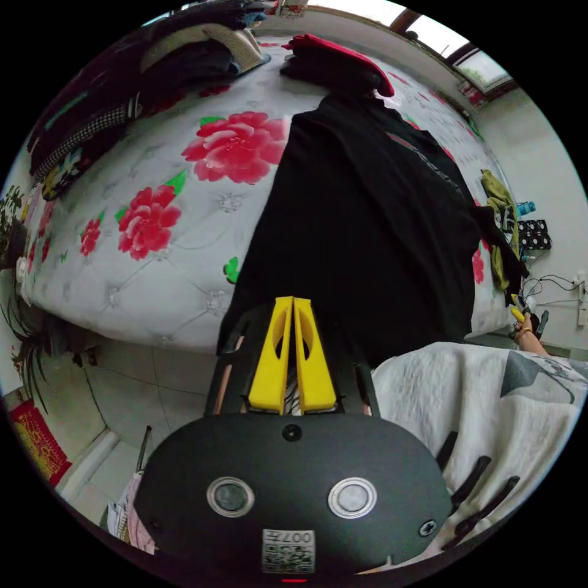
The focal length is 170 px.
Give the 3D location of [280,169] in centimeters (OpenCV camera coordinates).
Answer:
(-2.9, -23.4, 25.8)

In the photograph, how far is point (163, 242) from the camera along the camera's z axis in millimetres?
232

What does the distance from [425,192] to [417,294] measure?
25.7cm

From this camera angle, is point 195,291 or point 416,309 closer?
point 195,291

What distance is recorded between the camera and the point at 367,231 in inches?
10.96

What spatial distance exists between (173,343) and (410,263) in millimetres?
464

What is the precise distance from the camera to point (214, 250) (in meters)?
0.246

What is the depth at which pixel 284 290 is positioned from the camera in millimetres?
258

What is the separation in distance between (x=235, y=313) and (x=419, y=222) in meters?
0.399

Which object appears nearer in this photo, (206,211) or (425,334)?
(206,211)

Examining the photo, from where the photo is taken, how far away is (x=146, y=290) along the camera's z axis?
0.226 metres

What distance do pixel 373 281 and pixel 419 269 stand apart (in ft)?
0.390

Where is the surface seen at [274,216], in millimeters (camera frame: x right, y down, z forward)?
(-36, -133, 257)

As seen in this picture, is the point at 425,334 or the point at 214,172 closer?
the point at 214,172

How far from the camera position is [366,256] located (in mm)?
280

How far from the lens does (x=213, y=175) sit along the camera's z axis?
24.2 cm

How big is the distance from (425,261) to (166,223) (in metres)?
0.504

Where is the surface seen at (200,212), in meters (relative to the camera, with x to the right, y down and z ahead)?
(-0.162, -0.147, 0.242)

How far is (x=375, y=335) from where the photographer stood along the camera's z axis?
0.958ft

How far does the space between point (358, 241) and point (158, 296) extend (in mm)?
352

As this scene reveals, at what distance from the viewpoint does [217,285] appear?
244 millimetres
